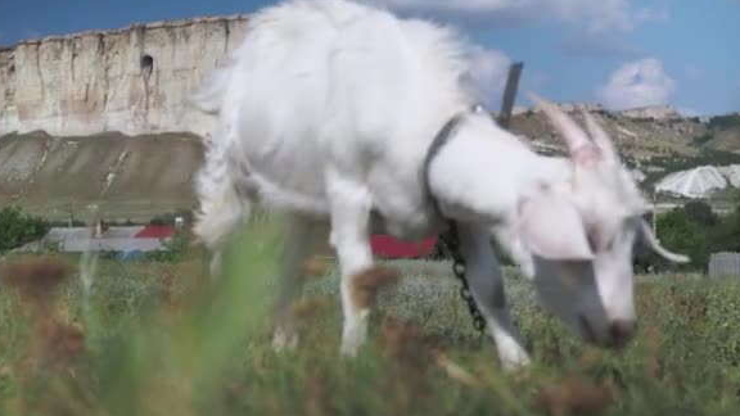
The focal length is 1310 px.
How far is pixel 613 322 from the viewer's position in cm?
415

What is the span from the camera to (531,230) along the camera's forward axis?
4.01 m

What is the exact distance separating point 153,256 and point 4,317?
24.5 metres

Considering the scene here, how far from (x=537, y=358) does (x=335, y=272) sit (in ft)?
34.2

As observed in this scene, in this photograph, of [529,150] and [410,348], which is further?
[529,150]

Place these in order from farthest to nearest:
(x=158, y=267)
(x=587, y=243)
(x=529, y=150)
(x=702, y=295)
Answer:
(x=702, y=295) → (x=158, y=267) → (x=529, y=150) → (x=587, y=243)

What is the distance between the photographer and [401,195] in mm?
5242

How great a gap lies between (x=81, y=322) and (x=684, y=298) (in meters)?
8.06

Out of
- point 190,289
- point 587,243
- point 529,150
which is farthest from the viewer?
point 529,150

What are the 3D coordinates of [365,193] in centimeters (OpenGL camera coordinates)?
(-2, 6, -543)

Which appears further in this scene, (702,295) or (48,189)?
(702,295)

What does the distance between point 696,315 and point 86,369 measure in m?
7.78

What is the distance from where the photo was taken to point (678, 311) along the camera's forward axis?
1082 cm

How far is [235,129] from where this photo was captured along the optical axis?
6726 millimetres

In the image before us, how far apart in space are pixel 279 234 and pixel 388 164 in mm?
3054

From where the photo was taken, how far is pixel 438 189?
16.5 feet

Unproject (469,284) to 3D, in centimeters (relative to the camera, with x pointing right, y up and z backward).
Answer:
(41, -32, -542)

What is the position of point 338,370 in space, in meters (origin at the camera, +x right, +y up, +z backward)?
(-0.08, -0.42, -3.42)

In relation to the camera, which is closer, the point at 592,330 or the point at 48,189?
the point at 592,330

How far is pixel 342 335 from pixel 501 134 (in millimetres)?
977

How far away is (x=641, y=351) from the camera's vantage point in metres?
5.12

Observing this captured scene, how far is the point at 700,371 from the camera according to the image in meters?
5.01

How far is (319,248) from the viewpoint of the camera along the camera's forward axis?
660 cm
